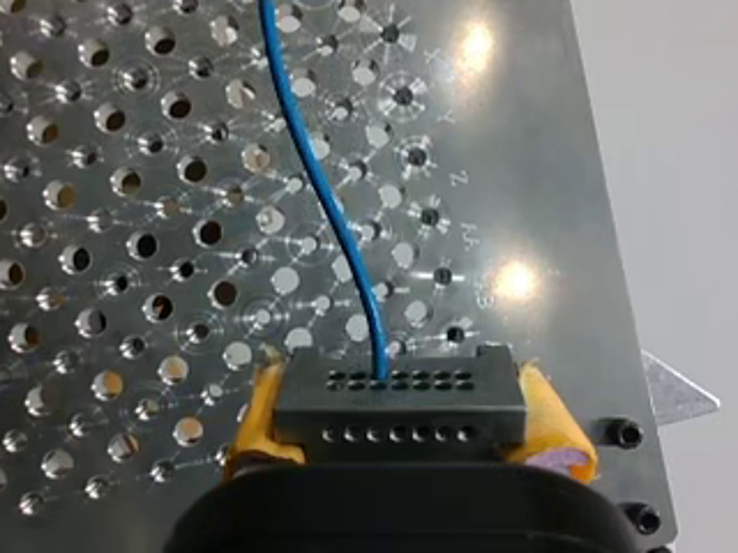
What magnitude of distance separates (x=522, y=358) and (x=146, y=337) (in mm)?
121

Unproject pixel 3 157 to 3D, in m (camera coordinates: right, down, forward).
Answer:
(-0.110, -0.036, 0.214)

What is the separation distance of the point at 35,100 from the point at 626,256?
0.662 ft

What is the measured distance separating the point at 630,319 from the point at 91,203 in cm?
17.9

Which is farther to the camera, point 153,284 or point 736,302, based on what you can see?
point 736,302

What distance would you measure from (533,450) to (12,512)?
0.177m

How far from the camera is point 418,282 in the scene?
0.744 feet

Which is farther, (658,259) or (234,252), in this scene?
(658,259)

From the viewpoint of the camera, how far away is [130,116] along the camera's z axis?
8.56 inches

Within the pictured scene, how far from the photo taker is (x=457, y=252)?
22.8 cm

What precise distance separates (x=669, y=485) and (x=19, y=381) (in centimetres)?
22.5

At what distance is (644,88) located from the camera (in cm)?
24.8

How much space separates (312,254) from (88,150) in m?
0.075

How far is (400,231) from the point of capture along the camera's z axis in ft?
0.742

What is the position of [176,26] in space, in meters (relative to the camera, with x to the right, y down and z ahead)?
(-0.059, -0.077, 0.219)

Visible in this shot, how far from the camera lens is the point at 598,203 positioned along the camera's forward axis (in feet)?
0.765

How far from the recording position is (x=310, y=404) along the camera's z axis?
0.108 meters

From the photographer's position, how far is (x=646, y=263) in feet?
0.821

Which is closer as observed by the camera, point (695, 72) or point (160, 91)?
point (160, 91)

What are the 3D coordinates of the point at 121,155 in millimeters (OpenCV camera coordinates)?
(-76, -37, 217)

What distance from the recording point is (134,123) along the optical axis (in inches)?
8.57
